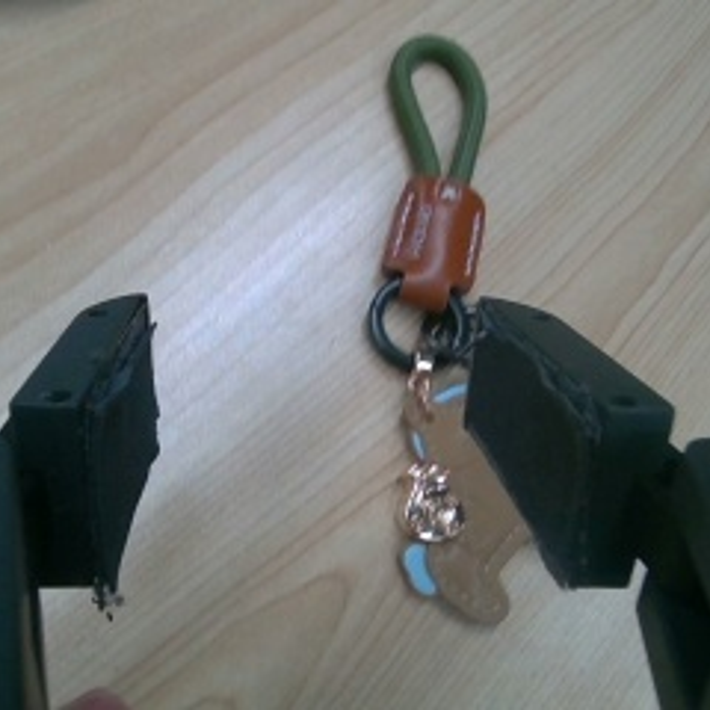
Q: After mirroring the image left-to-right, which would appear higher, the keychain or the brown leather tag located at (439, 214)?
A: the brown leather tag
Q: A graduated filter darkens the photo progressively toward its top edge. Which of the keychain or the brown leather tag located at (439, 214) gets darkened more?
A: the brown leather tag
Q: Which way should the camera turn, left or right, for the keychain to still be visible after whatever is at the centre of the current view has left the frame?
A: right
